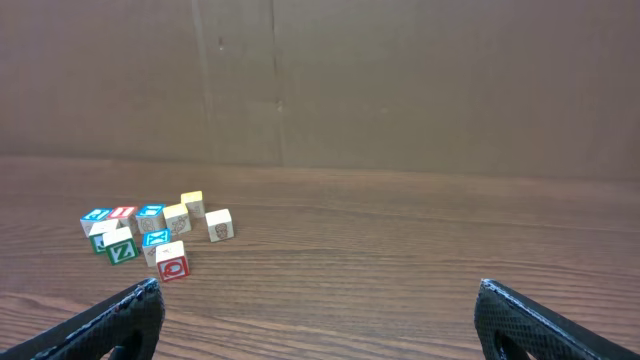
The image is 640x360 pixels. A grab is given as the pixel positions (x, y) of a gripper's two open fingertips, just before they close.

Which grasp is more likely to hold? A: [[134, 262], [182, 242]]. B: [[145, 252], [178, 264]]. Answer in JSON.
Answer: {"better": "A", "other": "finger_hits_object"}

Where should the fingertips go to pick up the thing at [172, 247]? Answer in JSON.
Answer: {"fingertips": [[143, 271], [188, 249]]}

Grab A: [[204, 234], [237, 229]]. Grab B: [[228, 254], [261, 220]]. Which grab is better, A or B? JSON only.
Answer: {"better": "A", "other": "misses"}

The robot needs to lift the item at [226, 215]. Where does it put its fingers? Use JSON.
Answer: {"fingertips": [[201, 235], [239, 227]]}

